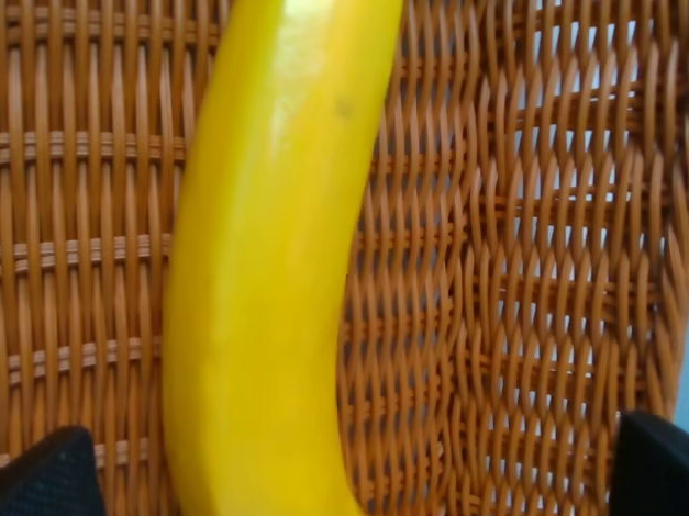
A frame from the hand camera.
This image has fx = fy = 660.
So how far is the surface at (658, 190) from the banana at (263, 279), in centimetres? 10.8 centimetres
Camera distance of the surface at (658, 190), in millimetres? 172 millimetres
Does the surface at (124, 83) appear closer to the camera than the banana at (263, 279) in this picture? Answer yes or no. no
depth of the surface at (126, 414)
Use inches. 6.8 inches
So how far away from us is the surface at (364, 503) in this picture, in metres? 0.209 metres
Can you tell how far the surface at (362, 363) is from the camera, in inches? 7.9 inches
